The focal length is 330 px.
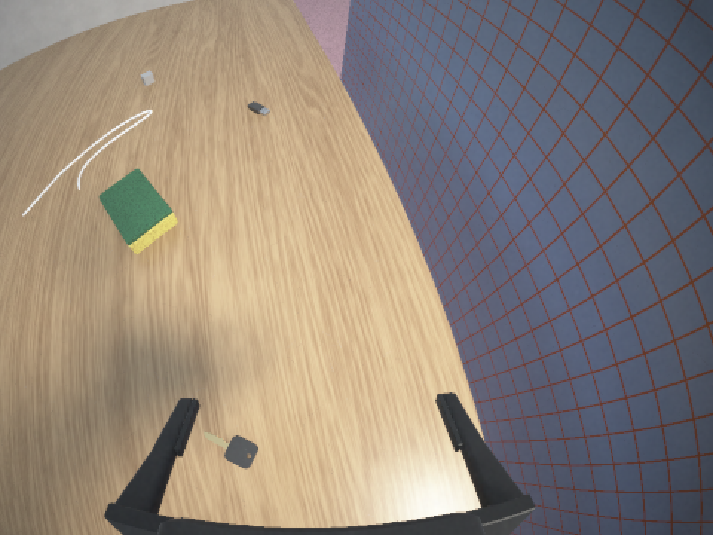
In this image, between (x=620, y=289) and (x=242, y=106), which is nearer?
(x=620, y=289)

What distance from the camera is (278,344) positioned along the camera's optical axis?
11.11 inches

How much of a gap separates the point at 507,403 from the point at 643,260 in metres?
0.376

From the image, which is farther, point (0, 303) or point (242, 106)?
point (242, 106)

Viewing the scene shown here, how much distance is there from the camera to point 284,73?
0.475 m

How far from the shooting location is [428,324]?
31.5cm

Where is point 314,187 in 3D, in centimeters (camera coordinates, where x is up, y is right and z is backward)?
(9.1, -4.7, -36.8)

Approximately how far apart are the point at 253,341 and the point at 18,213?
1.324 feet

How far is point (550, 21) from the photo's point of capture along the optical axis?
290 mm

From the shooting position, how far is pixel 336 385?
0.900 ft

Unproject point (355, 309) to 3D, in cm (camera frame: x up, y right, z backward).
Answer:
(-4.0, 0.0, -30.9)

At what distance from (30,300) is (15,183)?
0.788 feet

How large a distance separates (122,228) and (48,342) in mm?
152

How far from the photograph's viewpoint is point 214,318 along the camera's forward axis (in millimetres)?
281

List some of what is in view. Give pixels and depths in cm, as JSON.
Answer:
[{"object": "sponge", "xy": [137, 210], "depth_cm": 28.9}, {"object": "key", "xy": [236, 449], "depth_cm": 23.1}, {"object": "plug", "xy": [259, 109], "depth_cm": 40.8}]

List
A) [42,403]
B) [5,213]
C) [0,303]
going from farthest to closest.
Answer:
[5,213] → [0,303] → [42,403]

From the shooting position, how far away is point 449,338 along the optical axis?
1.023 feet

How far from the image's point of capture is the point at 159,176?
34.4 centimetres
